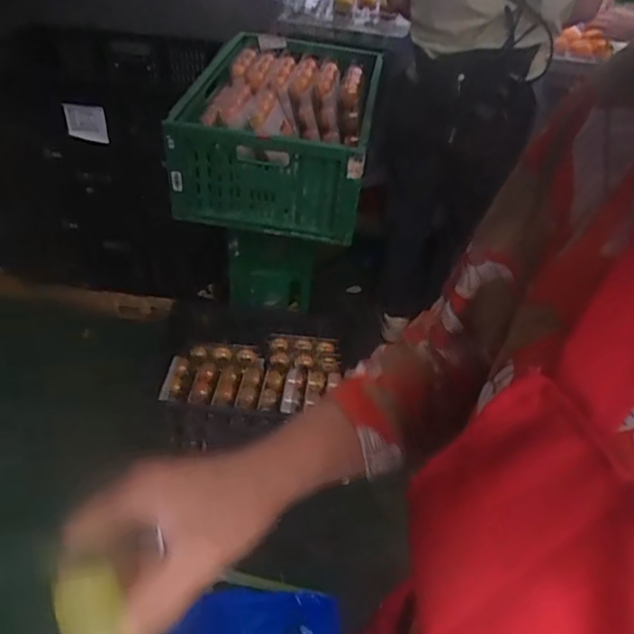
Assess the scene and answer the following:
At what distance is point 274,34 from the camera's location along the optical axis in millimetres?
1334

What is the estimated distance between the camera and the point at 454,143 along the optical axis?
125.5 cm

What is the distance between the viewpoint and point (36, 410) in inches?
56.19

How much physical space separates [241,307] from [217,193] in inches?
14.55

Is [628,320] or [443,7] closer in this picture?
[628,320]

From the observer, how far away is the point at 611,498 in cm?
17.3

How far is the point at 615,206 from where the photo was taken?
0.190 metres

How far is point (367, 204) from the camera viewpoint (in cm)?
171.4

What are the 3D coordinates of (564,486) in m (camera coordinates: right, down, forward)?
(0.085, 0.059, 0.188)

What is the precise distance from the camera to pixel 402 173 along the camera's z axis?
1.299 m

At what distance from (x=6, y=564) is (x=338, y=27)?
1506mm

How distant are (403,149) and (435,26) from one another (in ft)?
0.868

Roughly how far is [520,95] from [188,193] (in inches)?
29.10

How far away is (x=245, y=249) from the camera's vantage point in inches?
55.63

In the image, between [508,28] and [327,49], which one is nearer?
[508,28]

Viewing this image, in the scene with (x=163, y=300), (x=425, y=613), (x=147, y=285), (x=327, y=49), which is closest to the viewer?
(x=425, y=613)

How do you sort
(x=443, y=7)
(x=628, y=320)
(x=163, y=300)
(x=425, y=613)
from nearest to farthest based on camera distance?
(x=628, y=320), (x=425, y=613), (x=443, y=7), (x=163, y=300)

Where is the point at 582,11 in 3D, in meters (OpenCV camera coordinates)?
(0.513, -0.591, 1.053)

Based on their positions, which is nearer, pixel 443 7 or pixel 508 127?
pixel 443 7

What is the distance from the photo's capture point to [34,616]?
117.4 cm

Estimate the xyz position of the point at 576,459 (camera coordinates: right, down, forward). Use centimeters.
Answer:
(8.8, 4.8, 18.5)

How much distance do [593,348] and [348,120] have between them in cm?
125.7

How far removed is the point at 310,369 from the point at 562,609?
47.68 inches
